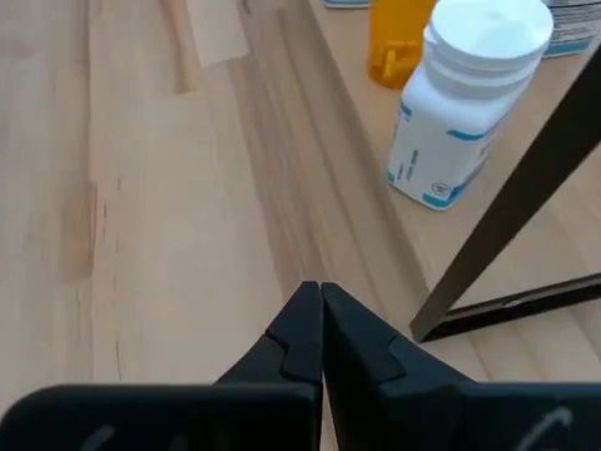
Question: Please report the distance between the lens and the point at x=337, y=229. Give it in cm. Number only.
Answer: 25.0

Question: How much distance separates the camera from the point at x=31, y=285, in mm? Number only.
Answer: 246

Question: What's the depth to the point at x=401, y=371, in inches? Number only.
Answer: 2.4

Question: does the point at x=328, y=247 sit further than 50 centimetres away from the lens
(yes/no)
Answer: no

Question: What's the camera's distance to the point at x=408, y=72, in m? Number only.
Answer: 0.236

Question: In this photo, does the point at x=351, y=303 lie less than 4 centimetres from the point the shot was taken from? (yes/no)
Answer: no

